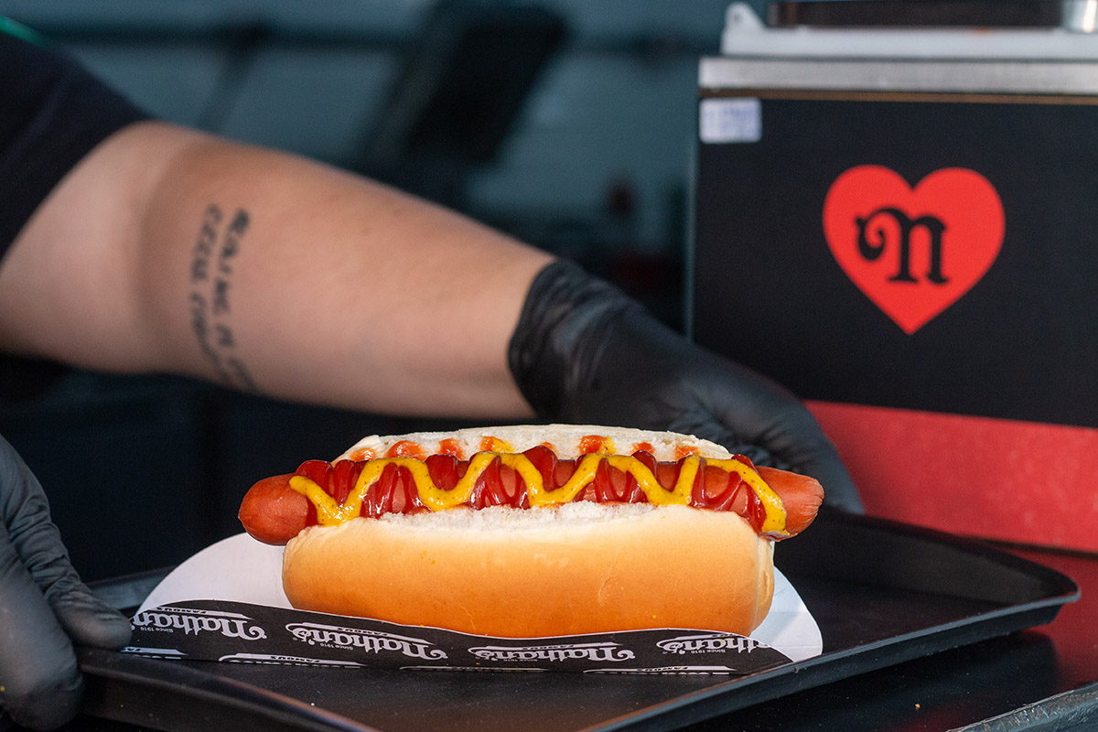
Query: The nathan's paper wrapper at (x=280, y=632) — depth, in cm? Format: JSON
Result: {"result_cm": 47.9}
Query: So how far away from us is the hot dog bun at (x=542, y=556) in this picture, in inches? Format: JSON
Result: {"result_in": 19.9}
